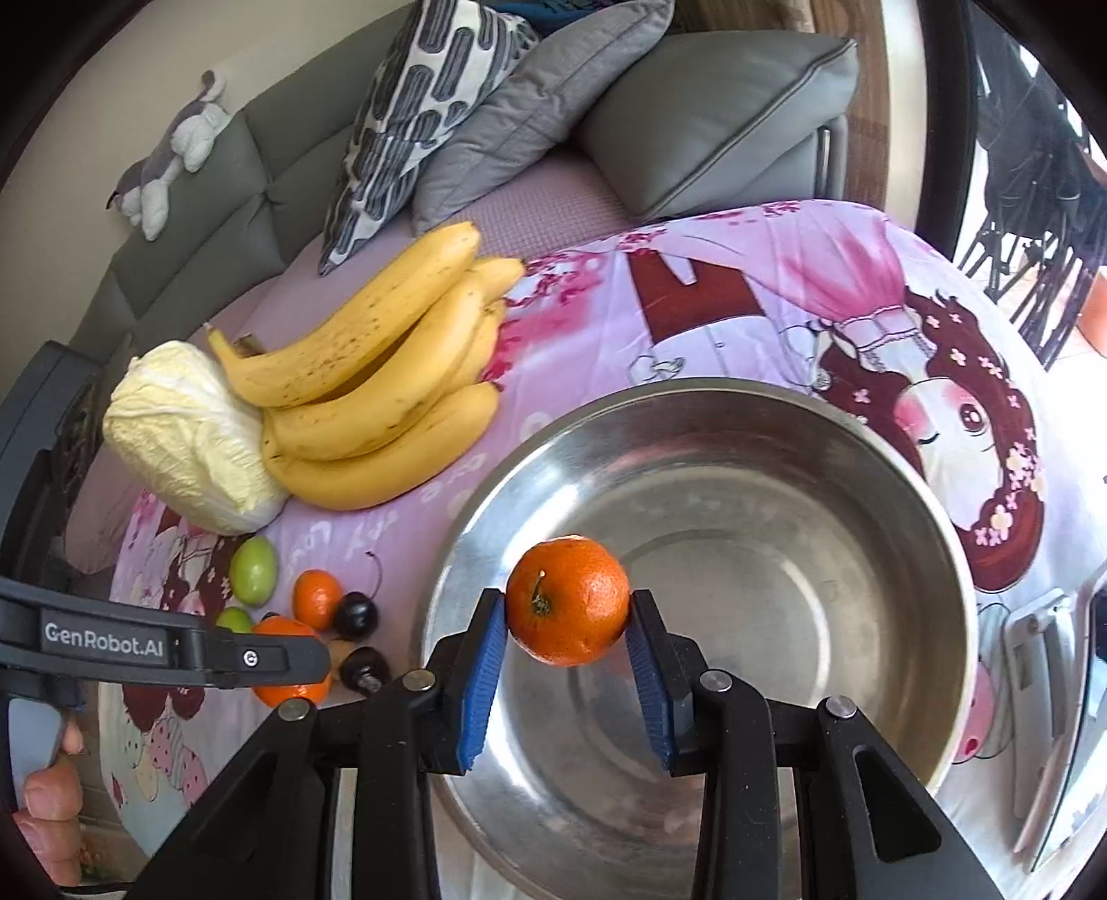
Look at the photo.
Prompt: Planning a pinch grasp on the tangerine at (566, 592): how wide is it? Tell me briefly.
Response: The tangerine at (566, 592): about 1.4 inches.

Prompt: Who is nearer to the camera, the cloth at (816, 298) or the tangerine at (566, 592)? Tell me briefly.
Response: Looks like the tangerine.

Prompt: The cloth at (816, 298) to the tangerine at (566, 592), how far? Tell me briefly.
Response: They're about 9.8 inches apart.

